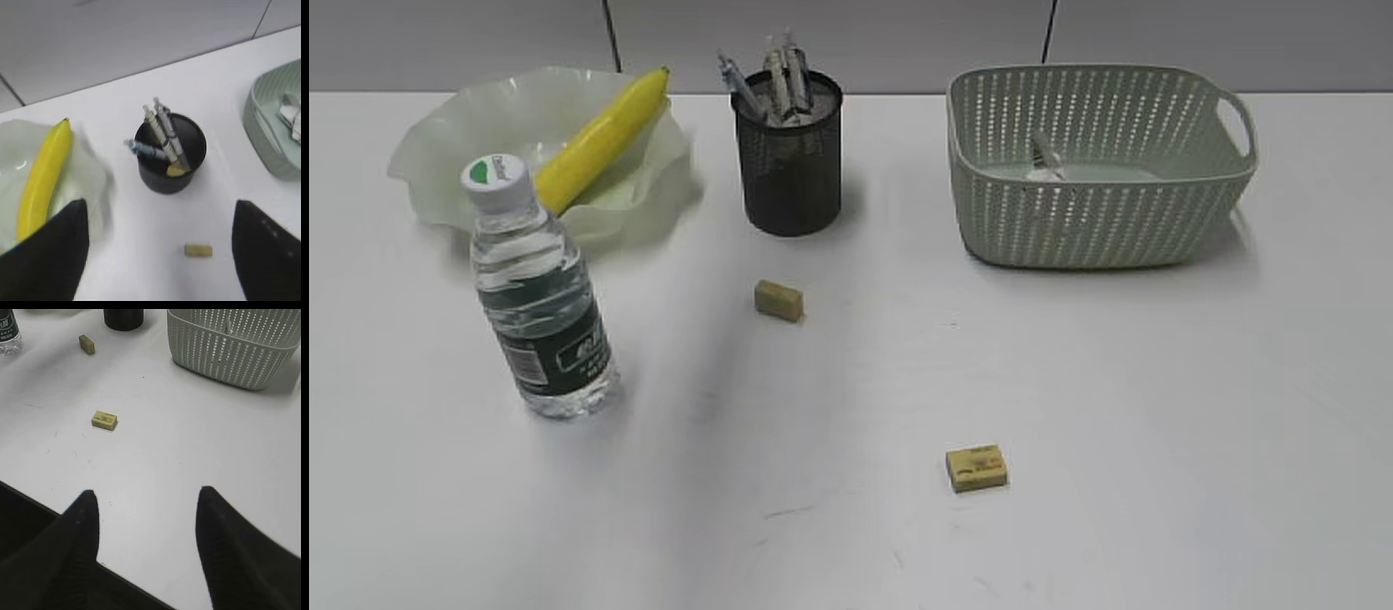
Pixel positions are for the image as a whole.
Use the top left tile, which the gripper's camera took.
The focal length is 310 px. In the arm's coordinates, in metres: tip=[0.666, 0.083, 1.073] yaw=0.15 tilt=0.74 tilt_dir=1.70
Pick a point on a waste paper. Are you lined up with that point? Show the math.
Waste paper: at (300, 119)
Where the gripper would land if it went straight down: (149, 249)
Gap right in the image: about 0.212 m
Gap up in the image: about 0.176 m
Image right, in the arm's axes = (cos(yaw), sin(yaw)) = (cos(0.15), sin(0.15)) = (0.989, 0.149)
Image up, in the arm's axes = (-sin(yaw), cos(yaw)) = (-0.149, 0.989)
Move = gap right * image right + gap up * image up = 0.212 * (0.989, 0.149) + 0.176 * (-0.149, 0.989) = (0.183, 0.206) m
Goal = tip + move = (0.666, 0.083) + (0.183, 0.206) = (0.849, 0.289) m
Length of the move = sqrt(0.183^2 + 0.206^2) = 0.276 m
Lined up (within 0.02 m)? 0.276 >= 0.02, so no
